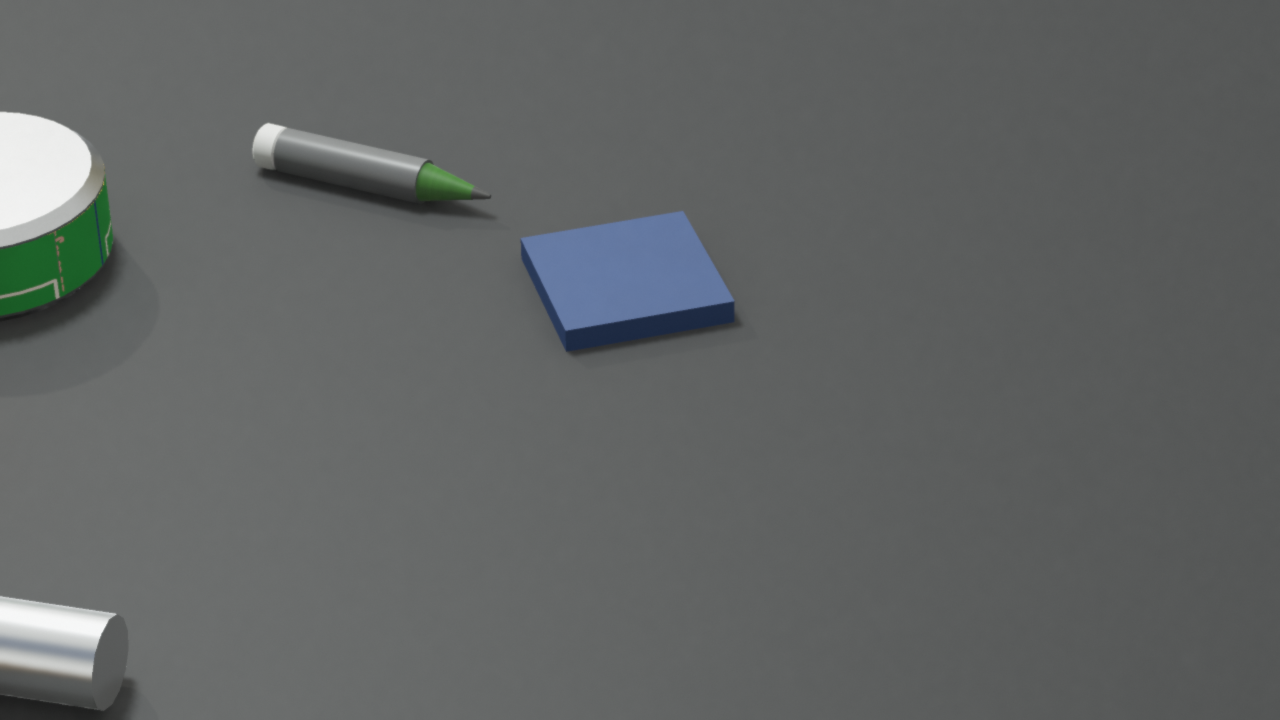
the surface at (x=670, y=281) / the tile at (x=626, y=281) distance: 1.4 cm
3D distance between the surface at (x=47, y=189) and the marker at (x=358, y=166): 11.1 cm
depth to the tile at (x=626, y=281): 101.8 cm
